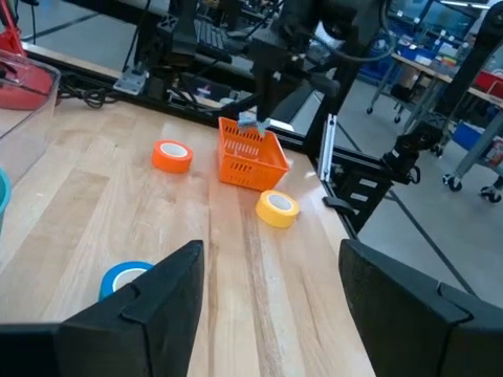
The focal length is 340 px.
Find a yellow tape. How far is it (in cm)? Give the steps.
Position in the image: (277, 208)
Endpoints: (259, 200), (295, 218)
Apparent span = sqrt((295 - 259)^2 + (218 - 200)^2) = 40 px
True span: about 5.7 cm
Depth = focal length * true span / apparent span = 340 * 5.7 / 40 = 48.5 cm
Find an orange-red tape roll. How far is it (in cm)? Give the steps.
Position in the image: (172, 155)
Endpoints: (152, 156), (192, 156)
Apparent span = 192 - 152 = 40 px
True span: about 6.0 cm
Depth = focal length * true span / apparent span = 340 * 6.0 / 40 = 51.0 cm
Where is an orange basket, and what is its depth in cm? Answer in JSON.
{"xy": [261, 169], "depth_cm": 52.9}
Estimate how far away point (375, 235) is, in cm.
226.8
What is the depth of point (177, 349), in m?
0.077
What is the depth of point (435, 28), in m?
4.250
